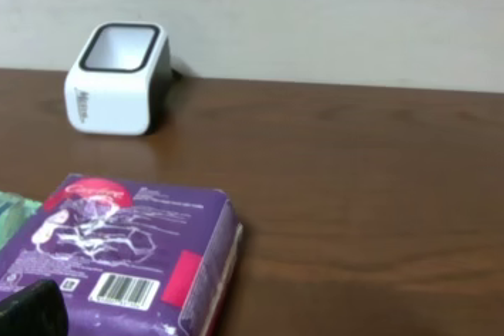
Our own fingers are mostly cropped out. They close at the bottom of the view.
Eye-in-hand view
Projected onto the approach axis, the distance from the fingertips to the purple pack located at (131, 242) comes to 144 mm.
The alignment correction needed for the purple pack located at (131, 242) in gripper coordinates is 91 mm left and 85 mm down.
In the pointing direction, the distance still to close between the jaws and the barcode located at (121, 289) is 111 mm.
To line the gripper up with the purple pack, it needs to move 91 mm left.
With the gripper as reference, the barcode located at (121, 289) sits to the left.
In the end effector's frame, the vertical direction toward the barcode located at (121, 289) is down.
